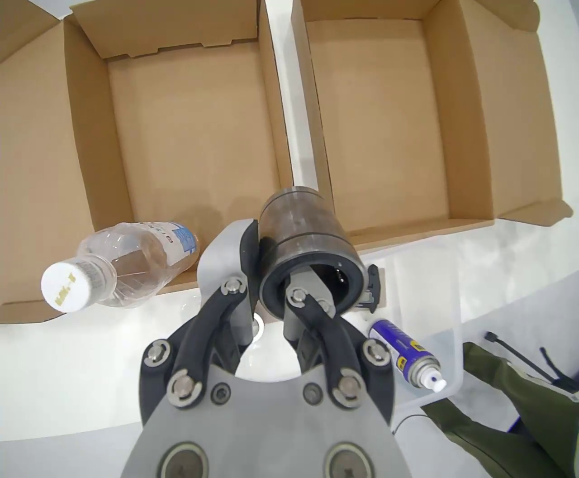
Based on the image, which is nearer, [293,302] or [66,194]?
[293,302]

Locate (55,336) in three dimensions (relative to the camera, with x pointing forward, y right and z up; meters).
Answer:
(0.290, -0.317, -0.138)

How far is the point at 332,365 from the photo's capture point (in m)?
0.066

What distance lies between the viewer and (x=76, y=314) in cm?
29.0

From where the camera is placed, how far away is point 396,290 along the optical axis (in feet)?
1.088

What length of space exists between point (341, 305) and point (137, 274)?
5.56 inches

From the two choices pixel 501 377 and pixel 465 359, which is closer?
pixel 501 377

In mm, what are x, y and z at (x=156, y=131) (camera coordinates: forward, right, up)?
(276, -154, 144)

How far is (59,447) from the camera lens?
103.7 centimetres

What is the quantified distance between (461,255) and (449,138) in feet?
0.600

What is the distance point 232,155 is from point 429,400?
1.291ft

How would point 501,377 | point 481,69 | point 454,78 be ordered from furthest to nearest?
point 501,377 → point 454,78 → point 481,69

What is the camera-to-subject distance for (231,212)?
0.295 metres

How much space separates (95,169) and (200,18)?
21.3 cm

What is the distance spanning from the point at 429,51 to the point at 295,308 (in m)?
0.436

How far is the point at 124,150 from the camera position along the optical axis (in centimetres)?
27.4

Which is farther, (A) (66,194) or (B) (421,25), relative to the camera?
(B) (421,25)

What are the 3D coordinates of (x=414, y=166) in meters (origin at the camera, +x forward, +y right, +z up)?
(0.315, 0.209, 0.111)

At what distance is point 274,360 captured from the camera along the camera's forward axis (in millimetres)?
323

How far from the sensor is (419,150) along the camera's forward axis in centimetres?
31.3

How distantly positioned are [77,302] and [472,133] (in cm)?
43.8

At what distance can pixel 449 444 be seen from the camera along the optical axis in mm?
1217

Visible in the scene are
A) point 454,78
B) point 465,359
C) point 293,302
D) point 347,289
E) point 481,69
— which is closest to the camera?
point 293,302
